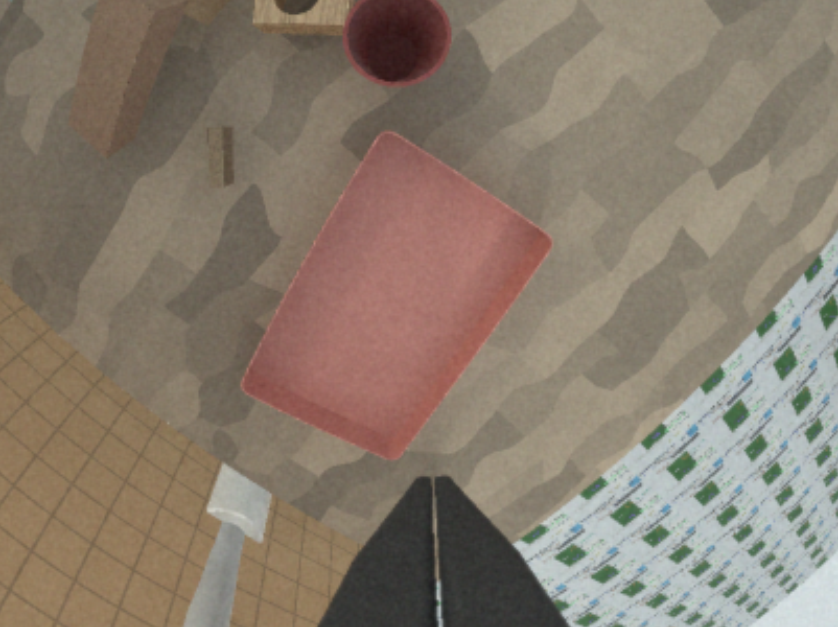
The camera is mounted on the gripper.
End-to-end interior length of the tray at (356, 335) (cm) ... 27 centimeters
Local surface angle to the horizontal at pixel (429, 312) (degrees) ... 0 deg
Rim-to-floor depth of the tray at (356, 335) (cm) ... 4 centimeters
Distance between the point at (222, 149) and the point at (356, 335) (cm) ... 21 centimeters
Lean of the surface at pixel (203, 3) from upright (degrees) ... 0 deg
